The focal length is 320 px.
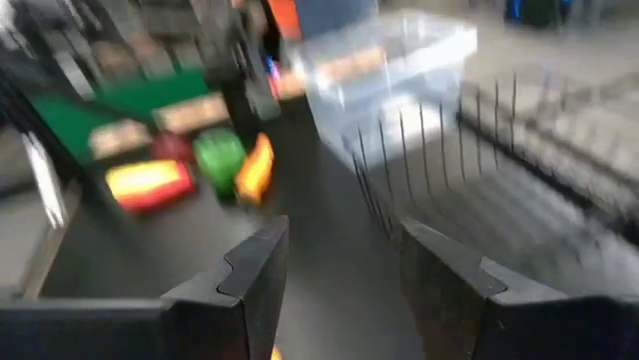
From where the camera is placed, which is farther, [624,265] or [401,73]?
[401,73]

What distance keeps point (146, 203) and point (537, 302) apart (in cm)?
58.2

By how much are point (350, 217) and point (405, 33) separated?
1.227 ft

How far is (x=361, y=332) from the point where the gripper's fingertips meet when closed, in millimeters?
262

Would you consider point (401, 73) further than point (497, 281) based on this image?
Yes

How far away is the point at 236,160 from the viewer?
51.7 cm

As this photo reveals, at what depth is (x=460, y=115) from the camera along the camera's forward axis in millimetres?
571

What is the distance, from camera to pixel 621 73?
2074 mm

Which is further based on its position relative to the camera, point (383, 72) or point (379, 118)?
point (379, 118)

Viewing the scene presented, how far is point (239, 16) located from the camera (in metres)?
0.403

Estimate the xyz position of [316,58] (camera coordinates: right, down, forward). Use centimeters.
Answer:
(-0.3, -20.3, 55.2)

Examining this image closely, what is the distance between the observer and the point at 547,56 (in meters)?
2.396

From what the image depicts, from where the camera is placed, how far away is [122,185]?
538 millimetres

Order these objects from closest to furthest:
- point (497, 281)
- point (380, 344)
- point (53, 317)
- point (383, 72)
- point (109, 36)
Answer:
1. point (53, 317)
2. point (497, 281)
3. point (380, 344)
4. point (109, 36)
5. point (383, 72)

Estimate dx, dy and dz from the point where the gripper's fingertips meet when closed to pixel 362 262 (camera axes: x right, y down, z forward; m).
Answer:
(0.043, 0.080, 0.283)

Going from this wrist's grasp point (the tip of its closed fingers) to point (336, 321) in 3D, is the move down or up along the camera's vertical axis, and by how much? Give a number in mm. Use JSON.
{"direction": "down", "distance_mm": 130}

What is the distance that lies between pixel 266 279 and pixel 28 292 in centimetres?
54.6

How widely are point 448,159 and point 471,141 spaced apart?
5.9 centimetres

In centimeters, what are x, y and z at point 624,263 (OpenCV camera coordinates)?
(31.6, 8.7, 33.6)

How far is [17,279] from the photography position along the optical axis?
0.465 meters

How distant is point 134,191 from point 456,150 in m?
0.518

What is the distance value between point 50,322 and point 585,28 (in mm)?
3609

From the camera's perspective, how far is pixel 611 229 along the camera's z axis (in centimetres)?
36.6

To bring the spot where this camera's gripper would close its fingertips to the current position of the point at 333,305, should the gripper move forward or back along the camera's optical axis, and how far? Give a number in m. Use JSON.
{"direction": "forward", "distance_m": 0.249}

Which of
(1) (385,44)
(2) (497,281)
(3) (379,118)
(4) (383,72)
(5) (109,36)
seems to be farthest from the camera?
(1) (385,44)

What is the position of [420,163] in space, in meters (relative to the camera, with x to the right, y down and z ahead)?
(0.158, -0.024, 0.505)

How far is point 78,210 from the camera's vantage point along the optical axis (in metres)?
0.566
